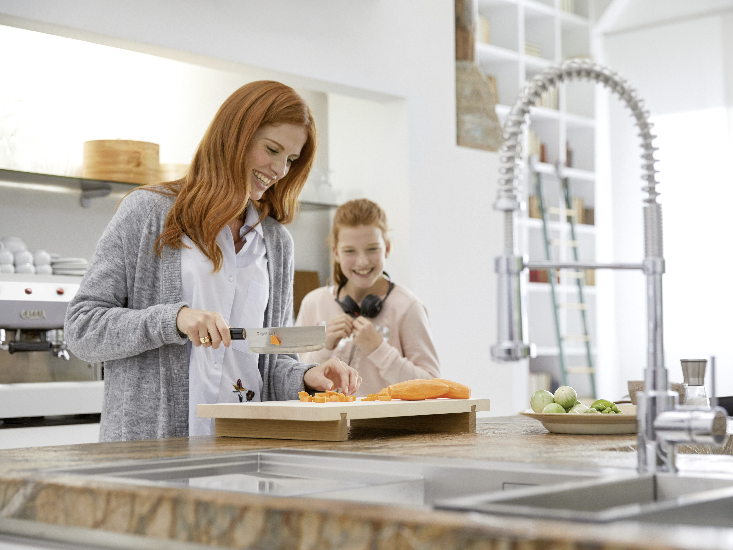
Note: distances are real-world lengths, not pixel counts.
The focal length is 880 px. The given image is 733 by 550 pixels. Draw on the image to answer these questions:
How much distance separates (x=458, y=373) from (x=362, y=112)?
1.45 meters

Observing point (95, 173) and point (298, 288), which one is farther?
point (298, 288)

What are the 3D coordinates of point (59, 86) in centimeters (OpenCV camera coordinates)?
(-130, -80, 378)

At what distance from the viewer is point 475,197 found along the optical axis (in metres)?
4.80

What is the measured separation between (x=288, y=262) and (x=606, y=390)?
19.3ft

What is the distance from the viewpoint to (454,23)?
15.8ft

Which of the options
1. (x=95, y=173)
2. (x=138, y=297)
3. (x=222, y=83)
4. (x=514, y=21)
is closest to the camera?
(x=138, y=297)

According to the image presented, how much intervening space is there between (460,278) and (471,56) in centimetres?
129

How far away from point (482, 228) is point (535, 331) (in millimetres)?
2753

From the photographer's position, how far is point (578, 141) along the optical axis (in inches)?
298

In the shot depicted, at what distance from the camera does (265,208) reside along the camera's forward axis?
2.27 meters

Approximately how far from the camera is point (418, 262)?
445 centimetres

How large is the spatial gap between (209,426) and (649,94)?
632cm

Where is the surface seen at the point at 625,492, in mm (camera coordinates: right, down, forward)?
(303, 254, 1030)

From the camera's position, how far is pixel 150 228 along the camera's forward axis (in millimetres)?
2000

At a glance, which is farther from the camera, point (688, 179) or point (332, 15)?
point (688, 179)

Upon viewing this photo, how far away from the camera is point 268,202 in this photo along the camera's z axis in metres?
2.30

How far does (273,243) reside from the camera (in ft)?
7.33

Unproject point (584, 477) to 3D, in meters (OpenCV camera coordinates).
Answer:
(0.27, 0.25, 1.09)

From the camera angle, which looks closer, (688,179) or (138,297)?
(138,297)

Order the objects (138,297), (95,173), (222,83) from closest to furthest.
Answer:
(138,297) → (95,173) → (222,83)

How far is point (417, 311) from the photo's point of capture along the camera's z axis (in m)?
3.37

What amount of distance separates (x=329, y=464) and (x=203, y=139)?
1066 mm
